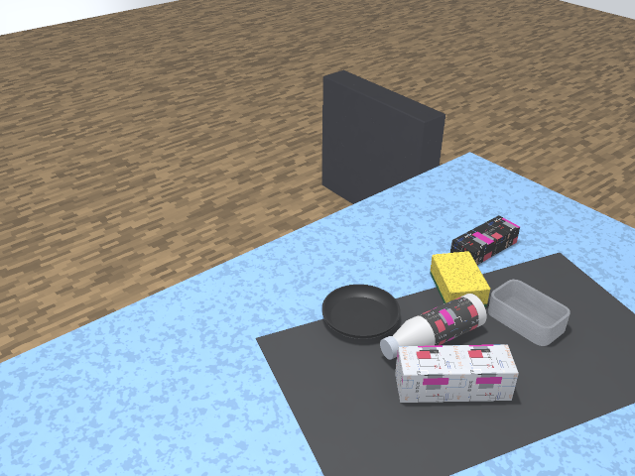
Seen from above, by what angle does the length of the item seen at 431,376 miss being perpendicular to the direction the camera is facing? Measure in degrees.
2
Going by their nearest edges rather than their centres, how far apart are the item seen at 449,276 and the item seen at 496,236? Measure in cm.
0.7
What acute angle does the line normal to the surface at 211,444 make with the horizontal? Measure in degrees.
90
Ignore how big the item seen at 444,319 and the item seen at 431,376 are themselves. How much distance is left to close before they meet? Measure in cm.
0.9
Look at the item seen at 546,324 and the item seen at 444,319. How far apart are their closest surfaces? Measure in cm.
3.4
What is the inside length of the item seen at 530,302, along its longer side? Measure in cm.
9.8
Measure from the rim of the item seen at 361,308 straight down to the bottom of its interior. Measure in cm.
1.5
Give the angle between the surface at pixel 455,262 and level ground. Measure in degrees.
0
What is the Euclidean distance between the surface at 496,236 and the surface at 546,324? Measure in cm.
19.3
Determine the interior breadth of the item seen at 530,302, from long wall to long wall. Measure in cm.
5.9
